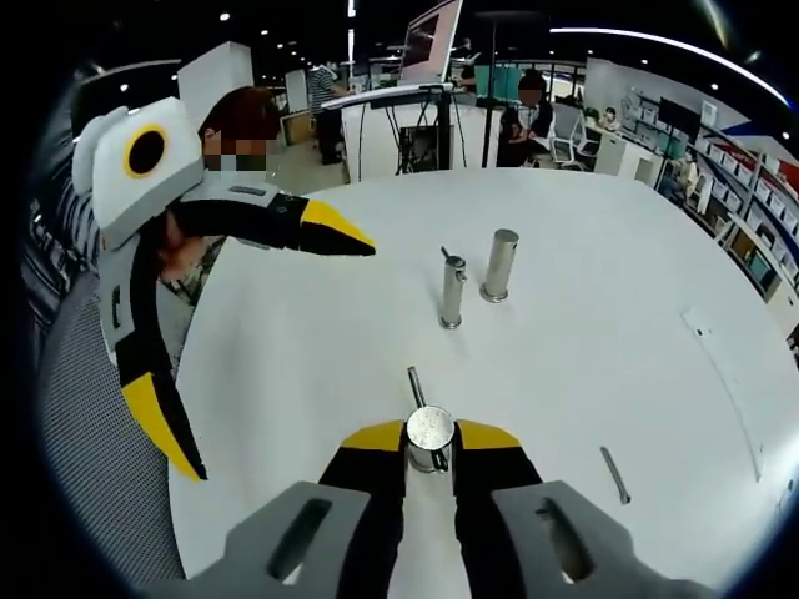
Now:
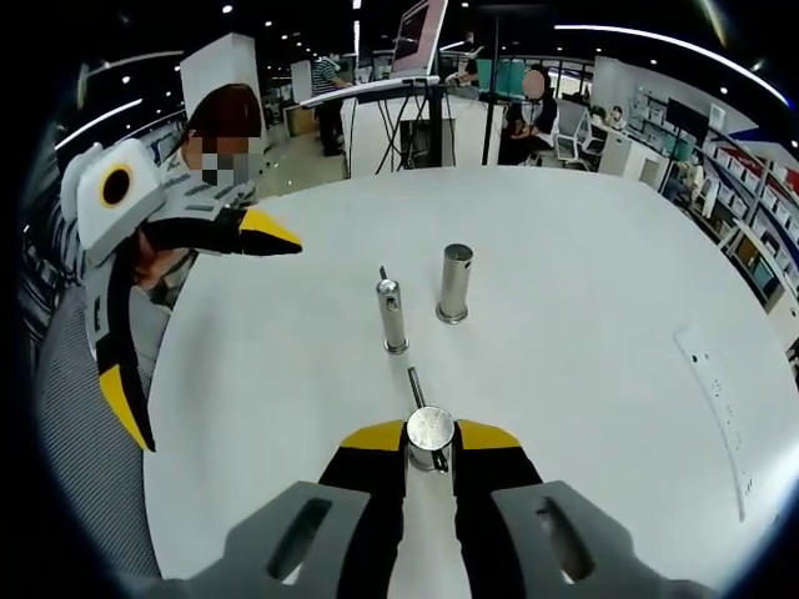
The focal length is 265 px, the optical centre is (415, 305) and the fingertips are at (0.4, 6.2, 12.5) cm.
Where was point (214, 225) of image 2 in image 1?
[267, 213]
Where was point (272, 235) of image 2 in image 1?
[341, 231]
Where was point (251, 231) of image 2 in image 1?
[315, 224]
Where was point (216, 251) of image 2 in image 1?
[265, 244]
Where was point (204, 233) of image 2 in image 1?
[253, 222]
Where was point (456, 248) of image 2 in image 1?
[503, 233]
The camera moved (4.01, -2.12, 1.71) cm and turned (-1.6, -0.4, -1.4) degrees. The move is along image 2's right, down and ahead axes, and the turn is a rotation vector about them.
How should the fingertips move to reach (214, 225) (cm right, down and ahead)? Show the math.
Match in image 1: (267, 213)
Lens distortion: too large to triangulate
Depth ≈ 13.6 cm
Right of the camera ≈ -13.8 cm
Down from the camera ≈ -5.5 cm
From the fingertips = (right, down, depth) - fingertips = (-13.8, -5.5, 13.6) - (0.4, 6.2, 12.5) = (-14.2, -11.7, 1.1) cm
Between the fingers? no
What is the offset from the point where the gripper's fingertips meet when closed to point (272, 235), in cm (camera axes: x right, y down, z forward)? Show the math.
Match in image 1: (341, 231)
Lens distortion: too large to triangulate
Depth ≈ 15.2 cm
Right of the camera ≈ -9.4 cm
Down from the camera ≈ -4.6 cm
From the fingertips = (right, down, depth) - fingertips = (-9.4, -4.6, 15.2) - (0.4, 6.2, 12.5) = (-9.8, -10.8, 2.7) cm
Between the fingers? no
